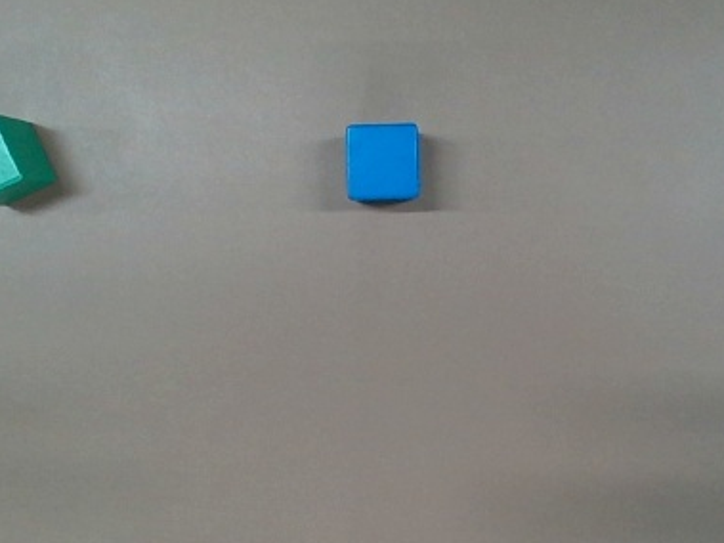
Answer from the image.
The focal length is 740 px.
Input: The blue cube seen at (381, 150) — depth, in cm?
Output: 49.7 cm.
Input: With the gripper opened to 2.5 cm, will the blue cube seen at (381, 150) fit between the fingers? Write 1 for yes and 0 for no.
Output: 0
